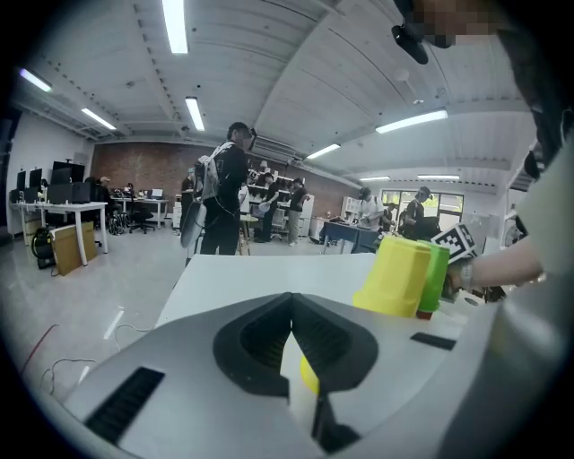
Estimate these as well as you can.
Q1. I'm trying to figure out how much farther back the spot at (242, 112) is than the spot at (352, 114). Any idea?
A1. 0.35 meters

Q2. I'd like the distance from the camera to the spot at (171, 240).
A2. 2.24 meters

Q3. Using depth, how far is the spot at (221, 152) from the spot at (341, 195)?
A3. 4.84 meters

